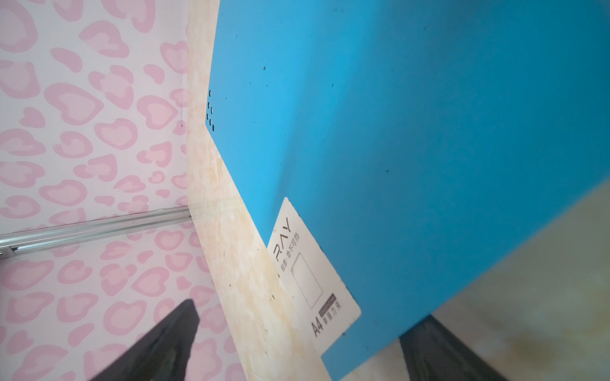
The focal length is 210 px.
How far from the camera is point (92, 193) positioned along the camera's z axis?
1.661 ft

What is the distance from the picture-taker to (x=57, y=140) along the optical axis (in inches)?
16.42

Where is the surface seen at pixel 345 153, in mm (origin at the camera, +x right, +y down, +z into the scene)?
(24, -17, 106)

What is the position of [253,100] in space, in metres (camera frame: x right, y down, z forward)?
(-0.040, -0.075, 0.191)

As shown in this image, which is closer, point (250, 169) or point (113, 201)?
point (250, 169)

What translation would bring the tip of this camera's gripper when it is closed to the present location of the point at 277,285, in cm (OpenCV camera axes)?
(-2.1, 4.6, 13.8)

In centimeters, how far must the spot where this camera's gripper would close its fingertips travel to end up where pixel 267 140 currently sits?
12.5

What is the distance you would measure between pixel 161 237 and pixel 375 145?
67.3 centimetres

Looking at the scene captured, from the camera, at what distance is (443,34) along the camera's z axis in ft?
0.230

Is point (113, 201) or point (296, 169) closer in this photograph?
point (296, 169)

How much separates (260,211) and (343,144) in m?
0.118

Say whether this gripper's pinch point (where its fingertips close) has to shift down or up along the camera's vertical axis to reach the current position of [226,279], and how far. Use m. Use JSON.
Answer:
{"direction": "down", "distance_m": 0.100}

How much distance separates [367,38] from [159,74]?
49.5cm

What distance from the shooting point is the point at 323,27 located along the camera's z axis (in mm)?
111

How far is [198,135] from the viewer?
1.387 feet

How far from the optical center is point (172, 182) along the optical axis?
59.6cm

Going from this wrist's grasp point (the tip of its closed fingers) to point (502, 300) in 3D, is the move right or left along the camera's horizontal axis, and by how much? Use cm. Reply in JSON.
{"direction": "right", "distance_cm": 8.0}

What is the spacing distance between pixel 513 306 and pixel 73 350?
2.066 ft

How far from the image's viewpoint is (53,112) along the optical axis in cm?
39.1

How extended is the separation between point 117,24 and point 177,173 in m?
0.314

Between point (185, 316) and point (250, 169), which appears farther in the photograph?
point (250, 169)

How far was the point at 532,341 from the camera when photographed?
0.253ft

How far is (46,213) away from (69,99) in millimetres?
265

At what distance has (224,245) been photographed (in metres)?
0.369

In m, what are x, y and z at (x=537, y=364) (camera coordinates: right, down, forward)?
(0.086, 0.058, 0.077)

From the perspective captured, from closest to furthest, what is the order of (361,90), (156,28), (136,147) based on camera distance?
(361,90), (156,28), (136,147)

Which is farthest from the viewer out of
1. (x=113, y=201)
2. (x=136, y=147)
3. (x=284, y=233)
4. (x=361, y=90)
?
(x=113, y=201)
